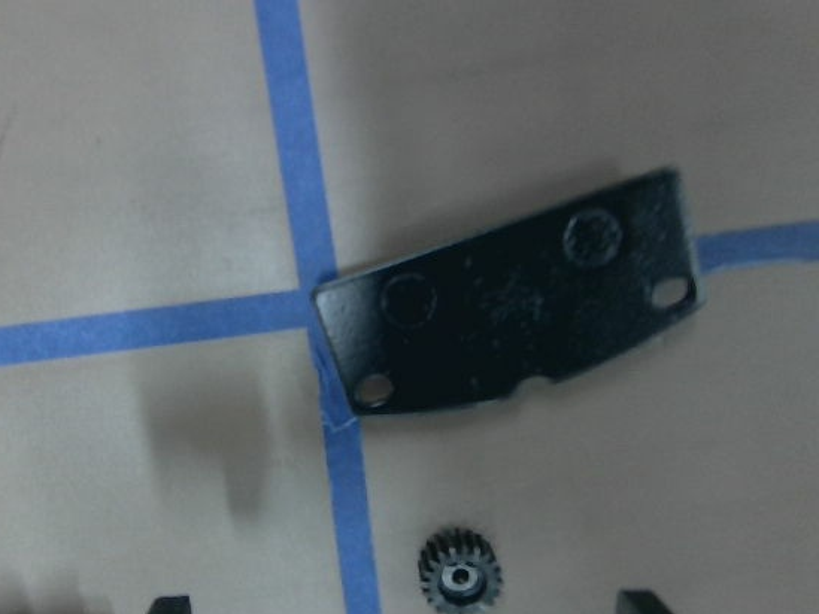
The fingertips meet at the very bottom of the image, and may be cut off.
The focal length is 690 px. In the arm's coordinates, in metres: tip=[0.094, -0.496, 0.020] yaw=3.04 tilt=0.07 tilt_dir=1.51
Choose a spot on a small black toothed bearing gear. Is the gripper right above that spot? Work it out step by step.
Small black toothed bearing gear: at (458, 570)
Spot straight below the gripper: (391, 546)
Gap right in the picture ~ 0.019 m
Gap up in the picture ~ -0.004 m
Picture right, in the arm's axes = (cos(yaw), sin(yaw)) = (cos(3.04), sin(3.04)) = (-0.995, 0.101)
Picture up, in the arm's axes = (-sin(yaw), cos(yaw)) = (-0.101, -0.995)
Move = gap right * picture right + gap up * picture up = 0.019 * (-0.995, 0.101) + (-0.004) * (-0.101, -0.995) = (-0.019, 0.006) m
Target = tip + move = (0.094, -0.496) + (-0.019, 0.006) = (0.075, -0.490) m
Distance to move = sqrt((-0.019)**2 + 0.006**2) = 0.01992 m
Lined up (within 0.02 m)? 0.01992 < 0.02, so yes
